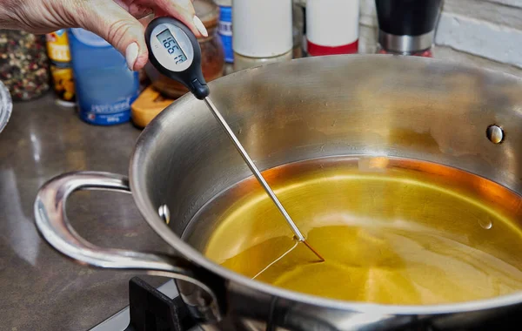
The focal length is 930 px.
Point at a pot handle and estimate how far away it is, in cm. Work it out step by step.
Location: (116, 257)
Edges: (39, 191), (220, 313)
Apparent size = √((220 − 39)² + (313 − 191)²) = 218 px
Physical size ≈ 13.0 cm
Depth = focal length × physical size ÷ apparent size = 930 × 13.0 ÷ 218 = 55.5 cm
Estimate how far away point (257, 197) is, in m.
0.78
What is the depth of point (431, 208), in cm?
77.3
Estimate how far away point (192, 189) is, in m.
0.74
